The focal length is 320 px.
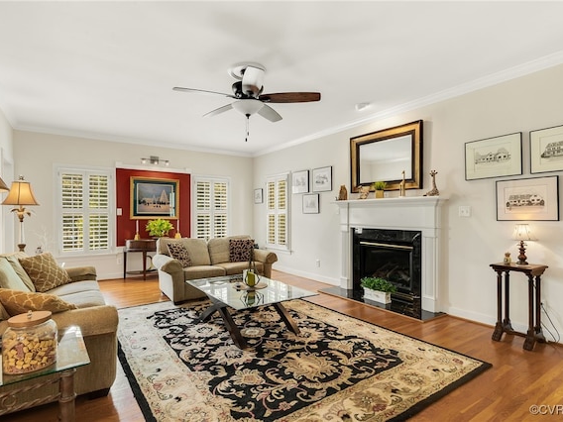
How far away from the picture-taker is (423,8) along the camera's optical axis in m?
2.35

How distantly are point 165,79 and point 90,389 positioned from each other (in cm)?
298

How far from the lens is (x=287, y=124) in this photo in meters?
5.34

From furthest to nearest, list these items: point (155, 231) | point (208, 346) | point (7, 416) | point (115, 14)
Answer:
1. point (155, 231)
2. point (208, 346)
3. point (115, 14)
4. point (7, 416)

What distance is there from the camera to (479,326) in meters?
3.61

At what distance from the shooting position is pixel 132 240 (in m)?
6.08

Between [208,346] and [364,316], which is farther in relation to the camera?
[364,316]

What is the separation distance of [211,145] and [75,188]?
2.69 m

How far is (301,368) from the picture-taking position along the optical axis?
258 cm

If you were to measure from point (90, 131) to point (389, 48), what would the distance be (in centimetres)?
524

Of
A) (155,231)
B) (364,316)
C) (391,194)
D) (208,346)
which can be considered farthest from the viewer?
(155,231)

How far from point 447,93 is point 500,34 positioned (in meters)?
1.25

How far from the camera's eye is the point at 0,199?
4068 millimetres

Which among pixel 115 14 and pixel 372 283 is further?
pixel 372 283

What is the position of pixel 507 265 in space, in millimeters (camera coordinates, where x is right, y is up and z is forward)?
(2183, -532, 3159)

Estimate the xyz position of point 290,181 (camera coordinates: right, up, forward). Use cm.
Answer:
(19, 60, 663)

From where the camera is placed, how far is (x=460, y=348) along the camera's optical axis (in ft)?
9.85

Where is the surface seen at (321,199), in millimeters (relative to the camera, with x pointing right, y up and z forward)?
(725, 207, 5889)

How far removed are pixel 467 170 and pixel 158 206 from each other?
216 inches

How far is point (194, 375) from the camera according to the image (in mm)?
2448

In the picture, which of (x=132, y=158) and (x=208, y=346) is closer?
(x=208, y=346)

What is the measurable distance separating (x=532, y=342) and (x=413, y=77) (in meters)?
2.85

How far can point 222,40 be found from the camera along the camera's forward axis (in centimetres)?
271
